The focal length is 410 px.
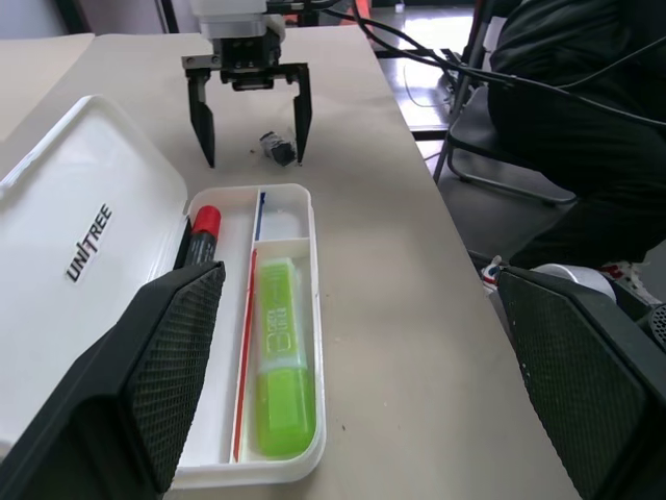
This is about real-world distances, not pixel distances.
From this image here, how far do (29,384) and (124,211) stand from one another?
10.7cm

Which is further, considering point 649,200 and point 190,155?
point 649,200

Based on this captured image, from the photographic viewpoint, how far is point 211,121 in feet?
1.071

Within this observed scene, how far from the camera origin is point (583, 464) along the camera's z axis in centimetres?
6.8

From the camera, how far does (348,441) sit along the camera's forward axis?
187 mm

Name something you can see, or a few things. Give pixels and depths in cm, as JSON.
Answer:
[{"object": "green highlighter", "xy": [282, 359], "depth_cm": 20.1}]

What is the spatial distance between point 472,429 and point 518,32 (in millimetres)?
973

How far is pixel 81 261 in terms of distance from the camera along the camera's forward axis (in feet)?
0.645

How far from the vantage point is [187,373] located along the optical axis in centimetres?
7.8

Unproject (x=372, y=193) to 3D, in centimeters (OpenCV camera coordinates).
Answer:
(3.0, -4.6, 32.1)

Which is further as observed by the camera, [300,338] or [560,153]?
[560,153]

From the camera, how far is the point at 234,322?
9.24 inches

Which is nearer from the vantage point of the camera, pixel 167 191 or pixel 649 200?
pixel 167 191

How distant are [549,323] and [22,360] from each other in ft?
0.598

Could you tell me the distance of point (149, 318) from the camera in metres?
0.068

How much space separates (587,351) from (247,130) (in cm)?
37.4

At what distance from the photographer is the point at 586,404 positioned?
67 mm

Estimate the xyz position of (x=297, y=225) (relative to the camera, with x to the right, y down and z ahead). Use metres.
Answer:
(-0.025, -0.019, 0.293)
